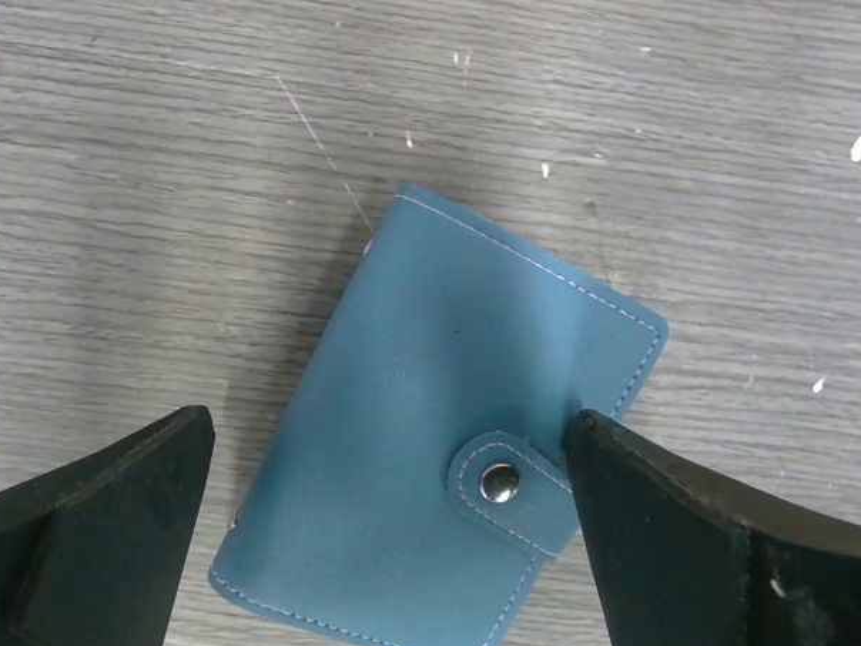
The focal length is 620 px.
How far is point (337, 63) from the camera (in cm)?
14.7
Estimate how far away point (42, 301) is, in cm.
15.6
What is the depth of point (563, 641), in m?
0.177
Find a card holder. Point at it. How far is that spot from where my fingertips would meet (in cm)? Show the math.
Where the fingertips would meet: at (384, 424), depth ≈ 14.9 cm
Card holder: at (406, 521), depth ≈ 14.3 cm
Ahead = object depth − fingertip depth = 14.3 − 14.9 = -0.6 cm
Right of the fingertips ≈ 0.5 cm
Down from the fingertips ≈ 2.2 cm
Straight-line distance = √(ahead² + right² + down²) = √((-0.6)² + 0.5² + 2.2²) = 2.3 cm
